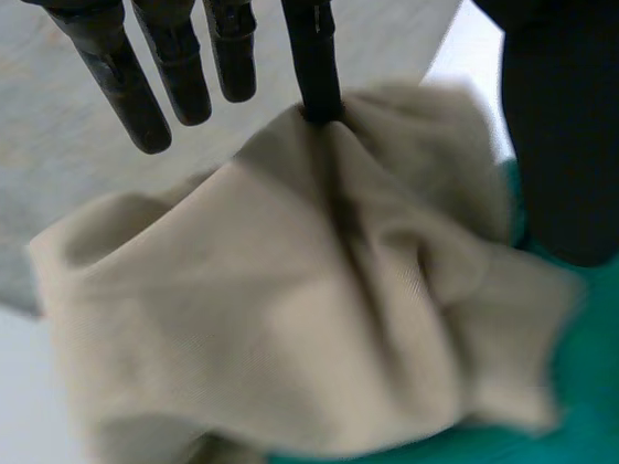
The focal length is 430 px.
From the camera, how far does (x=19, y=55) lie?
18.58 inches

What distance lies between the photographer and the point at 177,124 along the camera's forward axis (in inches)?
20.04

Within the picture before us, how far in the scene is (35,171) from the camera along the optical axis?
0.498m

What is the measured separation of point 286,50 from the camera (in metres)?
0.511

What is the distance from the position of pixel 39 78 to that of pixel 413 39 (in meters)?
0.437

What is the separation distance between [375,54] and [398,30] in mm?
41

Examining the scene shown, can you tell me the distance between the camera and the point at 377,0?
0.515m

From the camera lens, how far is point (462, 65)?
0.438 metres

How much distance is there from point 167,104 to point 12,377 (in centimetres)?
33.7

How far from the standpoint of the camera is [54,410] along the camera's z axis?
44.8cm

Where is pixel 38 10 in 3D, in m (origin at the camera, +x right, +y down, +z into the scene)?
(-0.293, -0.240, 0.466)

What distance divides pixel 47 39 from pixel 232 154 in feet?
0.761

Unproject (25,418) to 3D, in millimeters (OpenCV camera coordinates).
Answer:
(-284, 186, 432)

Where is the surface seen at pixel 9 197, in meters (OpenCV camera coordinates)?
(-0.347, -0.040, 0.500)

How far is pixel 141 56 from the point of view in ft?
1.600

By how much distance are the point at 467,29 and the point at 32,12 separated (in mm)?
472

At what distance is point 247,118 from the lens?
52.1 centimetres

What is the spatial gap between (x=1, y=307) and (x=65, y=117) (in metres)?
0.238
